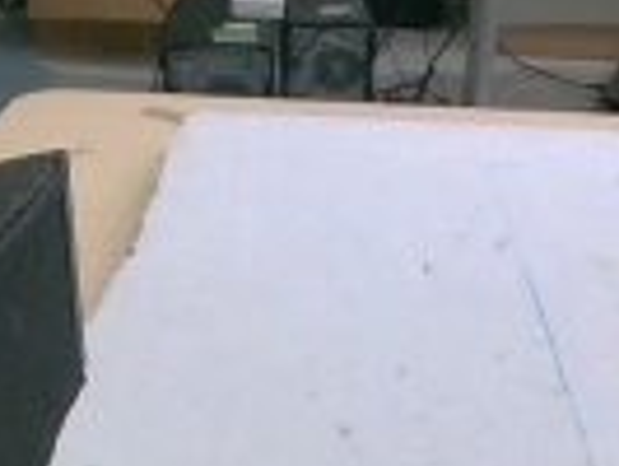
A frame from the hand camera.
How far back from the lens is the spot at (x=388, y=146)?
A. 0.43 m B. 0.61 m
A. 0.43 m
Depth comparison between the spot at (x=370, y=417) and the spot at (x=95, y=53): which is farther?
A. the spot at (x=370, y=417) B. the spot at (x=95, y=53)
B. the spot at (x=95, y=53)
How much further from the lens than the spot at (x=598, y=272) is the spot at (x=342, y=2)?
A. 0.45 m B. 0.82 m C. 0.25 m D. 1.50 m
D. 1.50 m
Is the spot at (x=253, y=426) further away from the camera than the spot at (x=230, y=20)?
A. No B. Yes
A. No
